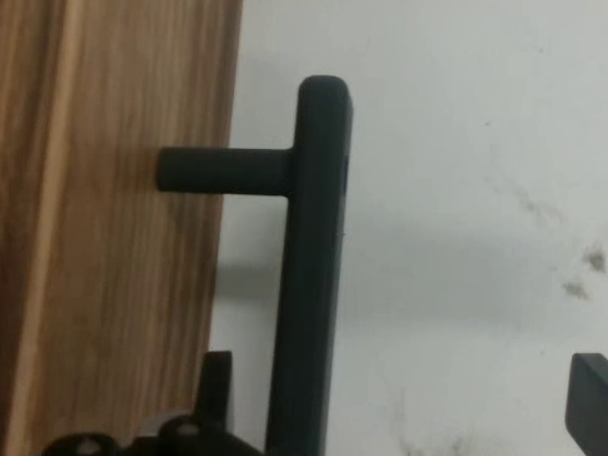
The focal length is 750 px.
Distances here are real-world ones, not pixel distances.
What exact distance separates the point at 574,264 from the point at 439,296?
1.79 inches

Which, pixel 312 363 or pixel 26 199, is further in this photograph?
pixel 312 363

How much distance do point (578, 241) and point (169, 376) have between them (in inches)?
5.68

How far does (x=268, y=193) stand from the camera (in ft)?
0.724

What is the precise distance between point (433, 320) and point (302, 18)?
126 millimetres

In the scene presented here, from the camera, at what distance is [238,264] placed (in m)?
0.285

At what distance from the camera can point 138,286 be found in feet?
0.712

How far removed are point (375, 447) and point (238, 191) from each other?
0.107 meters

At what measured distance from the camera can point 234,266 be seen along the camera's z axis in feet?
0.935

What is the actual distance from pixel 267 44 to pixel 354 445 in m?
0.155

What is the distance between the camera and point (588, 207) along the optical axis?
0.263 metres

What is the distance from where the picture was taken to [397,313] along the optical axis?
0.270 m

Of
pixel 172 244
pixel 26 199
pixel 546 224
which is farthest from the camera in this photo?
pixel 546 224

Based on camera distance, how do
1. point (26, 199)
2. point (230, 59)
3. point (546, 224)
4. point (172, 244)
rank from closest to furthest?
1. point (26, 199)
2. point (172, 244)
3. point (546, 224)
4. point (230, 59)

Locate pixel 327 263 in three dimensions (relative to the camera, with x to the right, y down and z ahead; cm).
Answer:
(0.6, 1.0, 20.8)

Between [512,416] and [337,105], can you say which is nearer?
[337,105]

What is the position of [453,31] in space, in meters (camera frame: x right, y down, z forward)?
(0.055, -0.072, 0.283)

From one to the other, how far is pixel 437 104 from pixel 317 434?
0.134m

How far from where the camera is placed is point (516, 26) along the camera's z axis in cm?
27.8

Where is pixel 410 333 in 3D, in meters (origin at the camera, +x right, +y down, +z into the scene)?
(0.038, 0.037, 0.268)

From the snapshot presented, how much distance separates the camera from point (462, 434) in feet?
0.851

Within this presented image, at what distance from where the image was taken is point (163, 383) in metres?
0.240

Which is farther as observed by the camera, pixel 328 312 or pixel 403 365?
pixel 403 365
